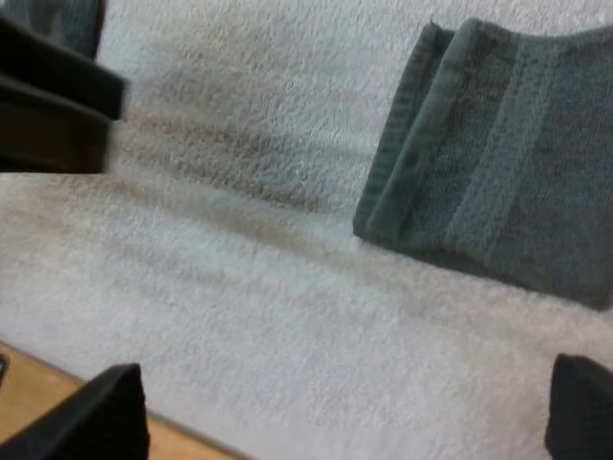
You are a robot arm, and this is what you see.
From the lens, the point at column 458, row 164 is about 35 centimeters away.
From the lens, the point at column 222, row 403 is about 40 centimeters away.
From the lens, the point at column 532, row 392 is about 31 centimeters away.
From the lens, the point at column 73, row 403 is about 9 centimeters away.
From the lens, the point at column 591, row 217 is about 31 centimeters away.
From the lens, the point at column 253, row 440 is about 38 centimeters away.
